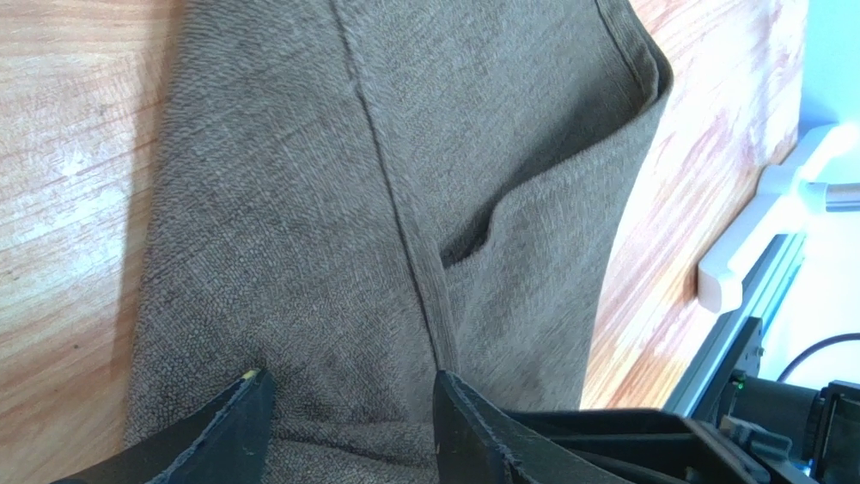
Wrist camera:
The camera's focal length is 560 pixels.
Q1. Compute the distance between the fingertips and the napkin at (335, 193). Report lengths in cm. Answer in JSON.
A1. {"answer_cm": 5.5}

